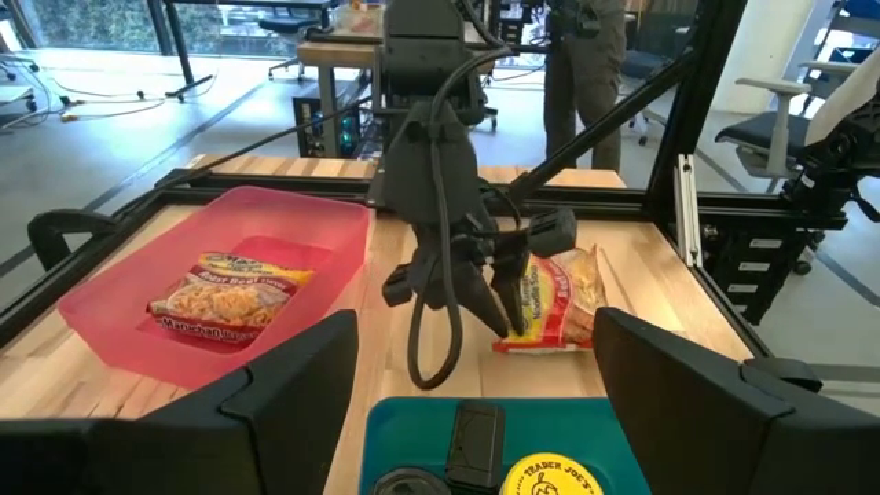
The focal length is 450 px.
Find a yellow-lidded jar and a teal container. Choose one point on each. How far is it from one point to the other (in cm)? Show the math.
Yellow-lidded jar: at (545, 473), depth: about 21.5 cm
Teal container: at (569, 426), depth: about 31.5 cm
Offset across the image: about 4.4 cm
Depth offset = 31.5 - 21.5 = 10.0 cm
Straight-line distance = sqrt(offset across the image^2 + depth offset^2) = sqrt(4.4^2 + 10.0^2) = 10.9 cm
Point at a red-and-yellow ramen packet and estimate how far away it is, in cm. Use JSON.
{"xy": [234, 290], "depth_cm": 40.9}
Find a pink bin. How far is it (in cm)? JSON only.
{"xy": [289, 228], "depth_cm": 56.8}
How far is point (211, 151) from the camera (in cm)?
291.2
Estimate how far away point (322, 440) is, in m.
0.082
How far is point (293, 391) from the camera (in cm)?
6.9
